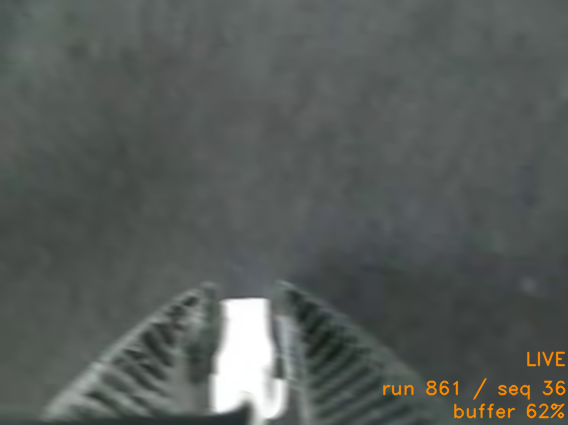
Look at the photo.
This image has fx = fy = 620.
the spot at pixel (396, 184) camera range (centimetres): 15.2
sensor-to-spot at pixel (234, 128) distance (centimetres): 15.2
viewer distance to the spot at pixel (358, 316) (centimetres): 15.5
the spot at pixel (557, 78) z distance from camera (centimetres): 14.7
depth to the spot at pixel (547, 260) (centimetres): 15.1
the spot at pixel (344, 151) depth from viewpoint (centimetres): 15.2
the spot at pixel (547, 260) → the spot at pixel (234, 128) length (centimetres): 8.3
